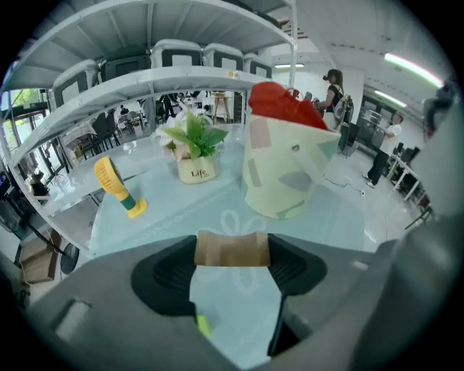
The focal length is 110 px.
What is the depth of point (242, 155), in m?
0.463
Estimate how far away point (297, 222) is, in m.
0.214
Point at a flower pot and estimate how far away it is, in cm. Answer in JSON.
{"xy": [201, 169], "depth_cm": 29.2}
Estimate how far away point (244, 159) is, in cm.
22.2
